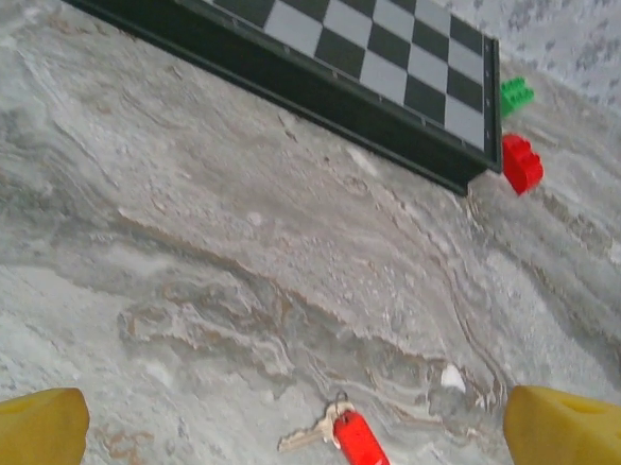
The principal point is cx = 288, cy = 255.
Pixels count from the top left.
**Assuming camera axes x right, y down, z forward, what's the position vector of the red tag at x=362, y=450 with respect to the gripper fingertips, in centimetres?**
[4.2, 8.0, 15.2]

